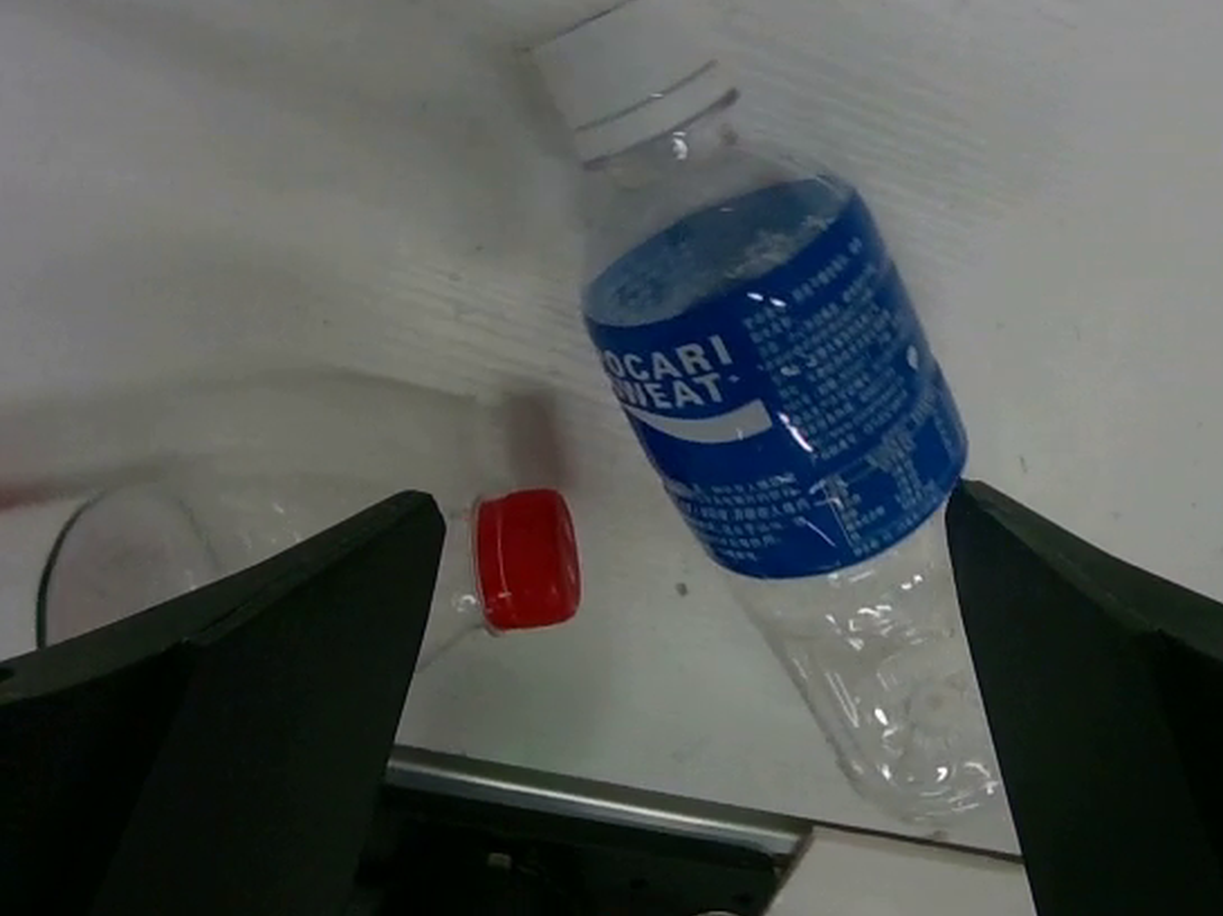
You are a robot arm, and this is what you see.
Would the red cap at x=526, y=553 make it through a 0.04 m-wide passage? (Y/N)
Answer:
Y
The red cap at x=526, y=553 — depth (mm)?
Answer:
201 mm
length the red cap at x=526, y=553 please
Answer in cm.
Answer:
3 cm
